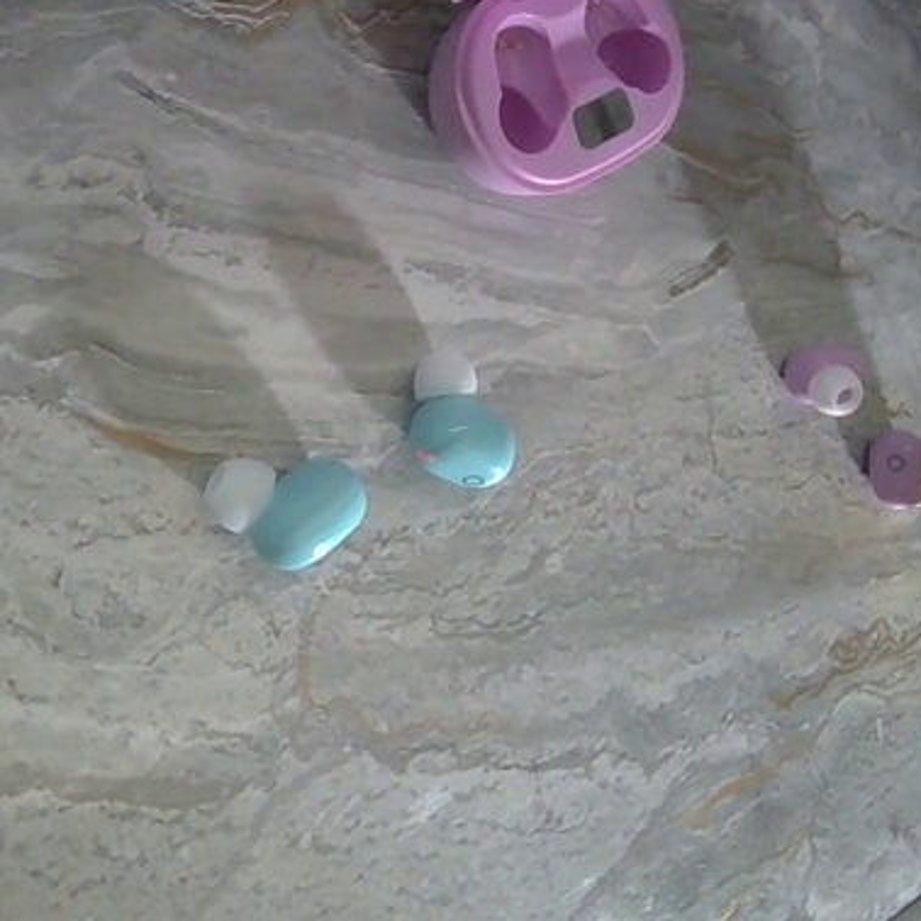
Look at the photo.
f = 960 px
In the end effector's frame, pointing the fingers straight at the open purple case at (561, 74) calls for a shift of 0.8 in to the right and 1.5 in up.
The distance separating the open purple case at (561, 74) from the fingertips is 5.0 in.
